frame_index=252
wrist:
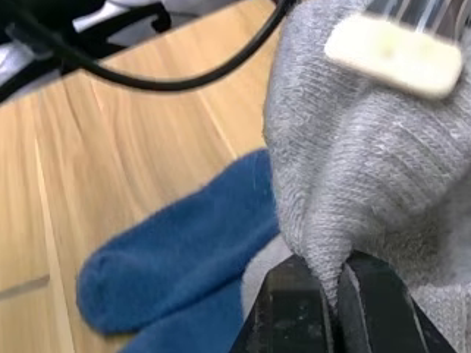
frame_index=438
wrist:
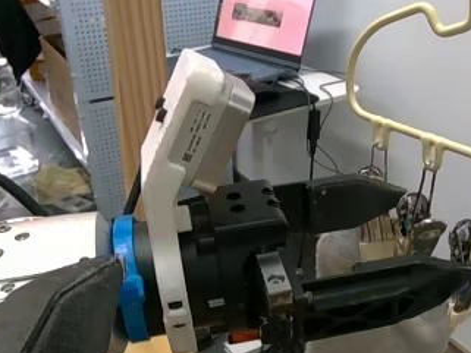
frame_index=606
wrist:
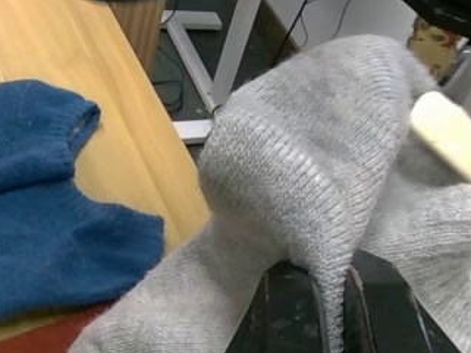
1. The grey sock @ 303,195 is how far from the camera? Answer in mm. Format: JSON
{"result_mm": 93}
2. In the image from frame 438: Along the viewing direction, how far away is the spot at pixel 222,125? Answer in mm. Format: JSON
{"result_mm": 200}
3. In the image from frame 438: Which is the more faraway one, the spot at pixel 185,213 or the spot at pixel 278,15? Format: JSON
{"result": "spot at pixel 278,15"}
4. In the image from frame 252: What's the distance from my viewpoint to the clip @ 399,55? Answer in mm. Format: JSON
{"result_mm": 89}
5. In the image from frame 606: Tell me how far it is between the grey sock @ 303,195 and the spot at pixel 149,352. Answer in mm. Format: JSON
{"result_mm": 48}
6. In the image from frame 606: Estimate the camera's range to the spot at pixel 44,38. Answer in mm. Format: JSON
{"result_mm": 442}
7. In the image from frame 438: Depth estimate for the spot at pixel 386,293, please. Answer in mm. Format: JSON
{"result_mm": 214}
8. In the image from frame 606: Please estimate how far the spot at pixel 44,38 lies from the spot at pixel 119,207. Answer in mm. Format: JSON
{"result_mm": 182}
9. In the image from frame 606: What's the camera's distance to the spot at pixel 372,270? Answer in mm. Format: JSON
{"result_mm": 83}
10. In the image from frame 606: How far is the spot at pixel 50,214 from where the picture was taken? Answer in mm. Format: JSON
{"result_mm": 322}
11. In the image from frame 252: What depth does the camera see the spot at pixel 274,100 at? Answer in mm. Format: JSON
{"result_mm": 102}
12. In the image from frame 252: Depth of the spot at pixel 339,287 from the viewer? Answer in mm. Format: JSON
{"result_mm": 82}
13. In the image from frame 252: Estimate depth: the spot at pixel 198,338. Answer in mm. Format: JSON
{"result_mm": 300}
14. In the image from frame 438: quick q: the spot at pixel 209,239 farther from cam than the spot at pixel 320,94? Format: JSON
{"result": false}
